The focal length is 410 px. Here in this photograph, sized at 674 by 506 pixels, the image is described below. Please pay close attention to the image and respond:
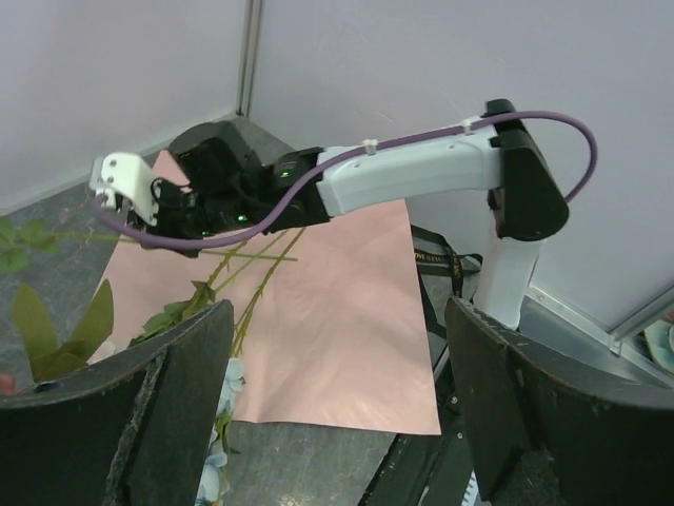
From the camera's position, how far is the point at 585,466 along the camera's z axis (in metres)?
0.064

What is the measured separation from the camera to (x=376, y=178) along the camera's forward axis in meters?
0.416

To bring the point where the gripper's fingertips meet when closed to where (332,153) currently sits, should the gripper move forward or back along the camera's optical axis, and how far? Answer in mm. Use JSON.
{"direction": "forward", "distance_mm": 290}

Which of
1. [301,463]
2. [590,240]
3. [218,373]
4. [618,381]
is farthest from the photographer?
[590,240]

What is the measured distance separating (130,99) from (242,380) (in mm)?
577

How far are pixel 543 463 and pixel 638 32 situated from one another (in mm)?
745

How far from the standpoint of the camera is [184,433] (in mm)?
103

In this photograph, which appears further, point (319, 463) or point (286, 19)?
point (286, 19)

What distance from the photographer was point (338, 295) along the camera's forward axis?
732mm

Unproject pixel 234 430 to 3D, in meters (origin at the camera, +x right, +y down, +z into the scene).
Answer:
(-0.145, 0.233, 0.545)

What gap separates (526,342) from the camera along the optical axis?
101mm

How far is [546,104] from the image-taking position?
70.9 cm

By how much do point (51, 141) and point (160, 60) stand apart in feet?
0.819

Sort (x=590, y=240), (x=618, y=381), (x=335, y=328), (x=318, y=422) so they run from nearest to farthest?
(x=618, y=381)
(x=318, y=422)
(x=335, y=328)
(x=590, y=240)

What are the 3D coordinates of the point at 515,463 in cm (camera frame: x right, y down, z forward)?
(3.7, 4.5, 8.8)

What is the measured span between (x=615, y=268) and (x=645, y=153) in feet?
0.766

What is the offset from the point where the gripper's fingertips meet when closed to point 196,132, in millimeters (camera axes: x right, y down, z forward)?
(-147, -143, 265)

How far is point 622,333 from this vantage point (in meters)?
0.845

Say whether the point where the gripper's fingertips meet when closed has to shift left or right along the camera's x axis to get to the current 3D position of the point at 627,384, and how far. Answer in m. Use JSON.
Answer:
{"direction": "right", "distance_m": 0.054}

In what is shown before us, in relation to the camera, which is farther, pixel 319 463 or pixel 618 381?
pixel 319 463

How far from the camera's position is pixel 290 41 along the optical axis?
2.971 feet

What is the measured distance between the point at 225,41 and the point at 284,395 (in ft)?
2.492

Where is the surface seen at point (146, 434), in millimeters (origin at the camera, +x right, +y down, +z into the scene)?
(-40, 37, 83)

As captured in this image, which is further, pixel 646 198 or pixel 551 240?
pixel 551 240

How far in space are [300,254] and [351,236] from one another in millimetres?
121

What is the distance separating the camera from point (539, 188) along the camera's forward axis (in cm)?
38.8

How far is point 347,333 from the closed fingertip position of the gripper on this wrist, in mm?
543
